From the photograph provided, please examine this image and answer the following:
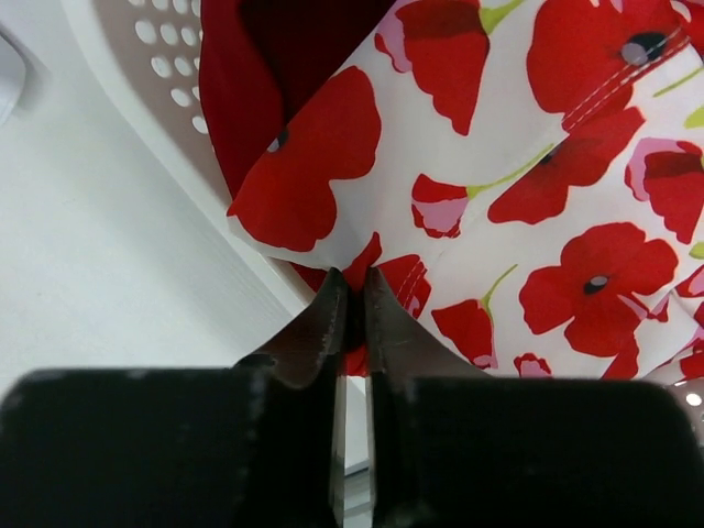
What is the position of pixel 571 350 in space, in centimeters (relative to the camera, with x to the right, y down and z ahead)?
(11.4, 5.0, 21.0)

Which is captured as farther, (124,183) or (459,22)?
(124,183)

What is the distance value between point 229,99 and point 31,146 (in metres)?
0.156

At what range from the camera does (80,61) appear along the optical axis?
222 millimetres

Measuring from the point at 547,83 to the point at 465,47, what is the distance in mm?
37

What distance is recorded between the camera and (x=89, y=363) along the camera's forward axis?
11.39 inches

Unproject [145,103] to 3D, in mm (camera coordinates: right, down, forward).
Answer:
(-69, -51, 149)

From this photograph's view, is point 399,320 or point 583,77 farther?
point 583,77

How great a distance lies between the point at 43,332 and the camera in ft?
0.926

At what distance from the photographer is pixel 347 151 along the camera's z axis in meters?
0.143

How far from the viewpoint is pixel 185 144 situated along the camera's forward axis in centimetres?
15.7

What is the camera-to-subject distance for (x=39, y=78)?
0.226 metres

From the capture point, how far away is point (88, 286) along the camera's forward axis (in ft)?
0.879

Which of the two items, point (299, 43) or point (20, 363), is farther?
point (20, 363)

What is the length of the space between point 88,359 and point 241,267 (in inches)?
5.17

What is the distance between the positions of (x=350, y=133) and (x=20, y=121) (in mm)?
200

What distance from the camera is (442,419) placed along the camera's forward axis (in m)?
0.033
